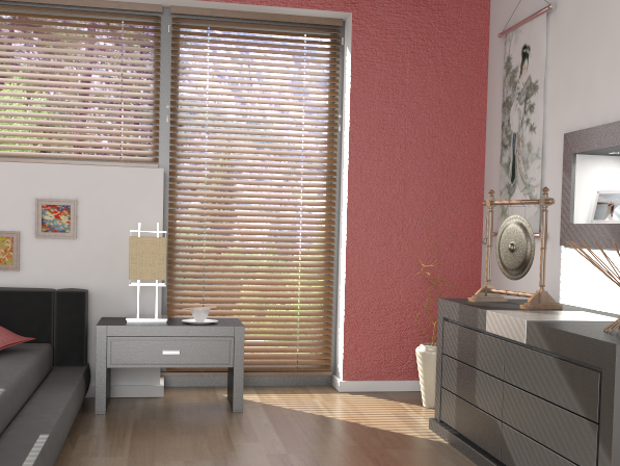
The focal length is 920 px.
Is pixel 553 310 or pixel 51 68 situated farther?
pixel 51 68

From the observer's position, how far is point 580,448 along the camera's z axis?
2.70 m

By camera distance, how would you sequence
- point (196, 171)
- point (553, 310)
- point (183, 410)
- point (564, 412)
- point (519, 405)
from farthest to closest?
point (196, 171)
point (183, 410)
point (553, 310)
point (519, 405)
point (564, 412)

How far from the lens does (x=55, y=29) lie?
5.07m

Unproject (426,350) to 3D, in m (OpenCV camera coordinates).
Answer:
(0.59, 0.60, 4.65)

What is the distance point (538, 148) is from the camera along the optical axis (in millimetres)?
4454

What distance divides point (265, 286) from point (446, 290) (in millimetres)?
1033

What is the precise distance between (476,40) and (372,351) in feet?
6.10

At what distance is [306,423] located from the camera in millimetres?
4257

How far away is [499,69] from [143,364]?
2.48 metres

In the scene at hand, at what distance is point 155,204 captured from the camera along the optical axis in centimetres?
488

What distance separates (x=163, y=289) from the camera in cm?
519

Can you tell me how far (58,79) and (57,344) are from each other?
1.48 meters

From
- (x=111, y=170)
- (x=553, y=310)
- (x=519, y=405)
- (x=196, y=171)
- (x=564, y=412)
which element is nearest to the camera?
(x=564, y=412)

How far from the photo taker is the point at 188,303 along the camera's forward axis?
5.24 meters

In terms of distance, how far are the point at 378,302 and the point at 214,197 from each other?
43.3 inches

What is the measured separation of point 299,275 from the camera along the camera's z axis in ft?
17.4

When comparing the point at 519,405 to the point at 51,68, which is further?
the point at 51,68

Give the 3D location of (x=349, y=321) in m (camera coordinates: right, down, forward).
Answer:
(0.22, 0.50, 5.14)

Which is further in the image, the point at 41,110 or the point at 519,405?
the point at 41,110

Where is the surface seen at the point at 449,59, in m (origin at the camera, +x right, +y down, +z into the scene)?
(0.79, -0.98, 5.22)

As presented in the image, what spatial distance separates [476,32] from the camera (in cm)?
525

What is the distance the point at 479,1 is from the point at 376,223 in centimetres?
139
